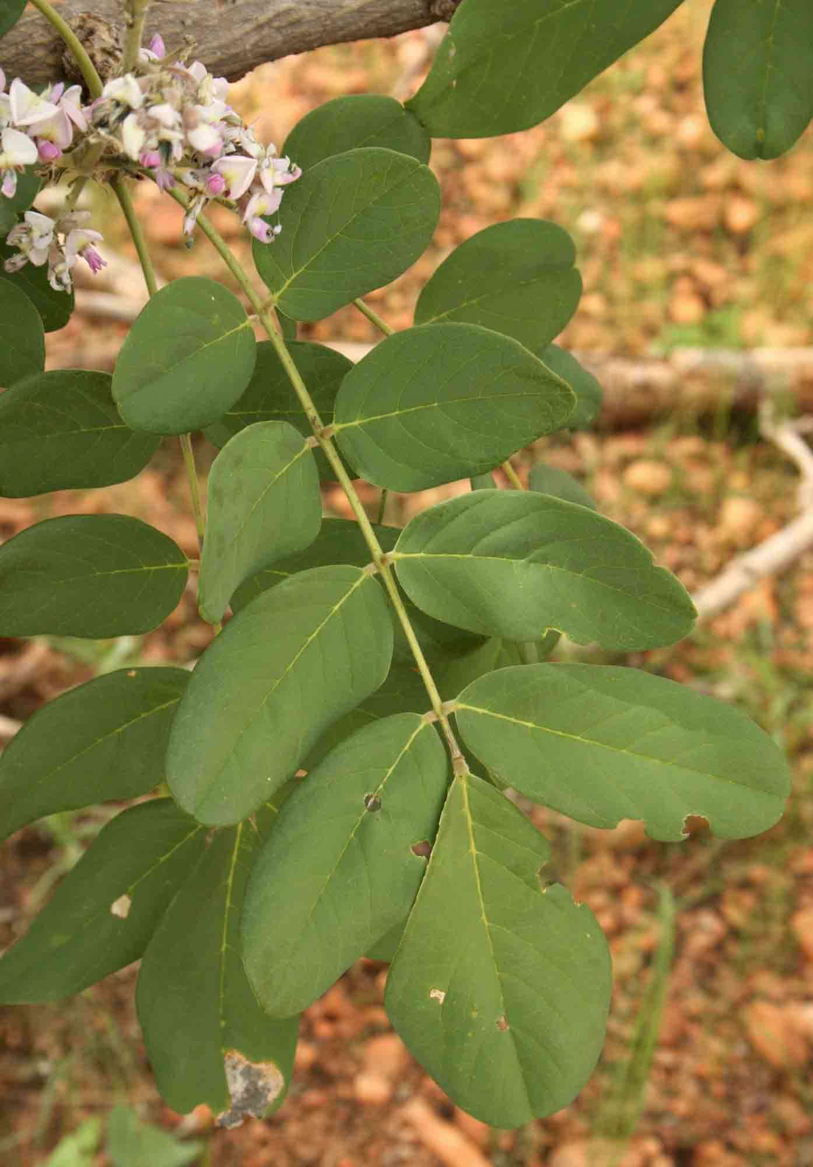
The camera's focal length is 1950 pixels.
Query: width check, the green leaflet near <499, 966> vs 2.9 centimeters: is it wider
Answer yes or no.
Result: Yes.
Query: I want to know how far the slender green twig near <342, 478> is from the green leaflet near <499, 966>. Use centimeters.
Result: 10.8 centimeters.
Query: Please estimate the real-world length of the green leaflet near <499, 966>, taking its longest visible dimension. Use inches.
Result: 2.7 inches.
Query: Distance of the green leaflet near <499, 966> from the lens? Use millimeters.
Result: 375 millimeters.
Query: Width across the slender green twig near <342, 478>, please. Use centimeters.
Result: 0.2 centimeters.
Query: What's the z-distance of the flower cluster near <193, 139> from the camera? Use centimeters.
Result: 37.5 centimeters.
